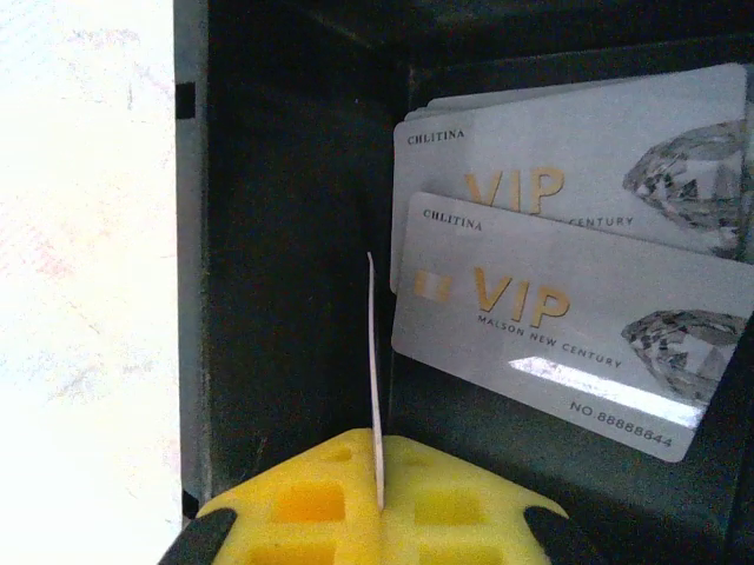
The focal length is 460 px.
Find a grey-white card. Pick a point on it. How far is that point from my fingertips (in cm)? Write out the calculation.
Where the fingertips would meet: at (378, 458), depth ≈ 9.3 cm
Grey-white card: at (608, 332), depth ≈ 11.8 cm
Ahead = object depth - fingertip depth = 11.8 - 9.3 = 2.5 cm
Right of the fingertips ≈ 5.9 cm
Down from the fingertips ≈ -2.3 cm
Distance = √(ahead² + right² + down²) = √(2.5² + 5.9² + (-2.3)²) = 6.8 cm
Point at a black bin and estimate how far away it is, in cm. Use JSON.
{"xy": [295, 97], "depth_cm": 10.7}
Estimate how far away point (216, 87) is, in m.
0.089
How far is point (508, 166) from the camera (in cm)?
12.5
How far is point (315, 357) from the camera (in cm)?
13.0
